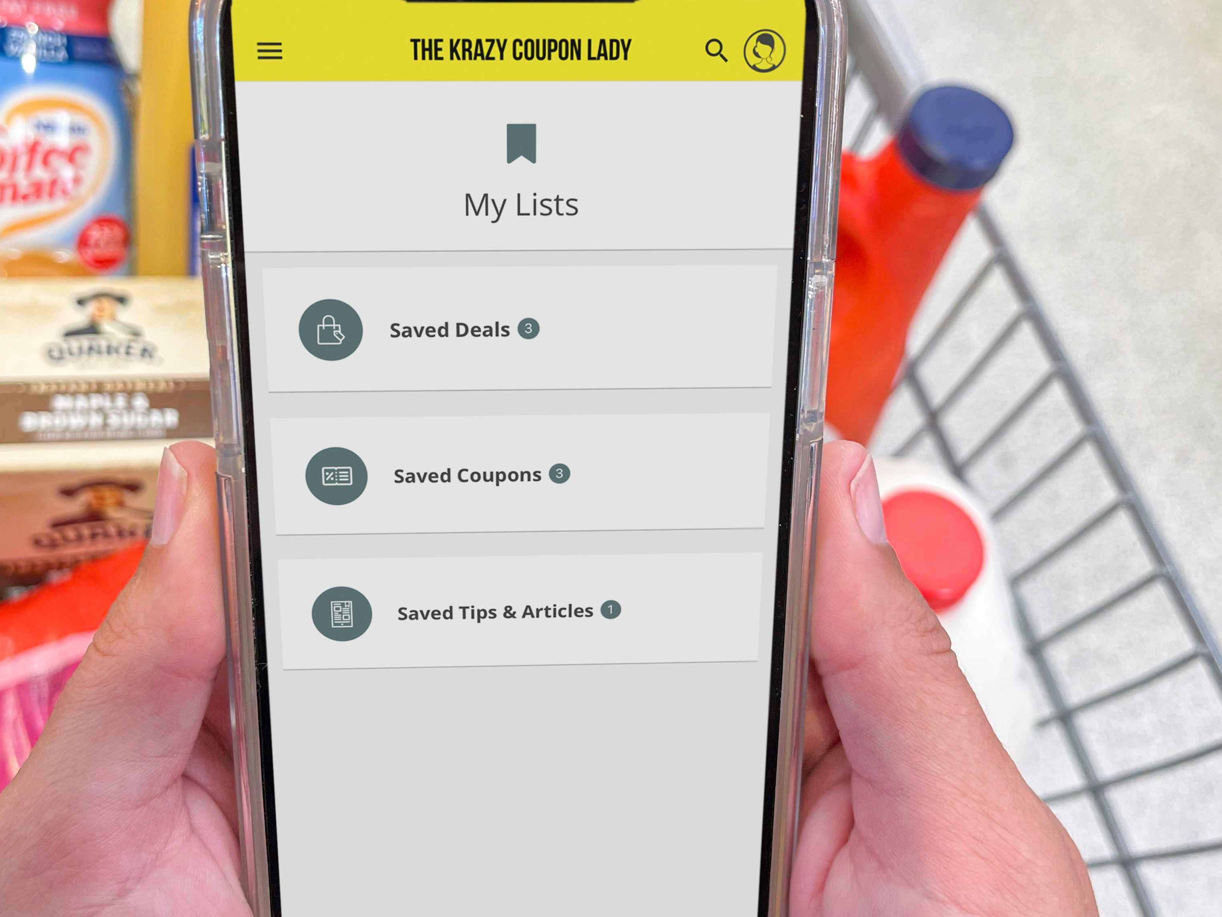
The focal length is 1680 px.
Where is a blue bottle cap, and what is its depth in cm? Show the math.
Location: (954, 137)
Opposite edges: (901, 124), (1008, 150)
Apparent span = √((1008 − 901)² + (150 − 124)²) = 110 px
Real span ≈ 3.8 cm
Depth = focal length × real span ÷ apparent span = 1680 × 3.8 ÷ 110 = 58.0 cm
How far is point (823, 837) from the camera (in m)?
0.50
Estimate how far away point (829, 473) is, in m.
0.49
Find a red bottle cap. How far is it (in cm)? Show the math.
Location: (935, 544)
Opposite edges: (904, 492), (962, 595)
Apparent span = √((962 − 904)² + (595 − 492)²) = 118 px
Real span ≈ 4.2 cm
Depth = focal length × real span ÷ apparent span = 1680 × 4.2 ÷ 118 = 59.8 cm
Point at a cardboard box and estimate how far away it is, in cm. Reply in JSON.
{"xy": [45, 417], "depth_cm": 57.0}
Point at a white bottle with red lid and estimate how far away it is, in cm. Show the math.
Location: (962, 590)
Opposite edges: (904, 460), (1028, 753)
Apparent span = √((1028 − 904)² + (753 − 460)²) = 318 px
Real span ≈ 11.3 cm
Depth = focal length × real span ÷ apparent span = 1680 × 11.3 ÷ 318 = 59.7 cm
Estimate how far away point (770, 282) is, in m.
0.47
